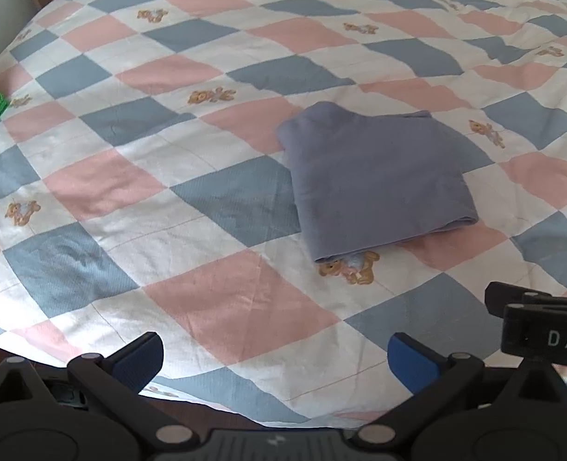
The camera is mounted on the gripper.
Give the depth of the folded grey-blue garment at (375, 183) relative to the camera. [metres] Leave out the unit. 0.408
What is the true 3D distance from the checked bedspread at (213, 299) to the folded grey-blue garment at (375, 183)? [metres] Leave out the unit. 0.233
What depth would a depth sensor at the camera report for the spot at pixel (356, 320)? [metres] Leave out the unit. 0.365
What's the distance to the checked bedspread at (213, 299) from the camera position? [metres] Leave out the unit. 0.374
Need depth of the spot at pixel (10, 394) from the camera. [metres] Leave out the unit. 0.066
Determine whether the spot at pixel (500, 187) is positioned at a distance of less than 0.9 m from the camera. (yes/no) yes
